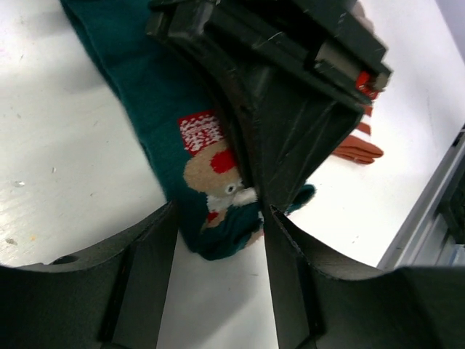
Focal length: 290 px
> Scanning the gripper left-to-right across the camera view, does it line up with the brown sock at (357,149) after or before crossing where it is now? Answer in JSON.
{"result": "after"}
> With image x growing to the right, if the target is the brown sock at (357,149) and the gripper is at the bear at (207,174), is the error (target x minus gripper x) positive or negative? Answer in JSON.
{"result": "positive"}
> If this photo were cropped to just its right half, would most of the green sock at (138,87) survive the crop? Answer in JSON.
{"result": "no"}
> Sliding a ruler held flat across the picture from its bottom edge upward, which of the green sock at (138,87) or the brown sock at (357,149) does the ruler reach first? Answer in JSON.
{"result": "the brown sock"}
> Would you need to subtract from the green sock at (138,87)'s x-coordinate to reach the centre's x? Answer in JSON.
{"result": "no"}
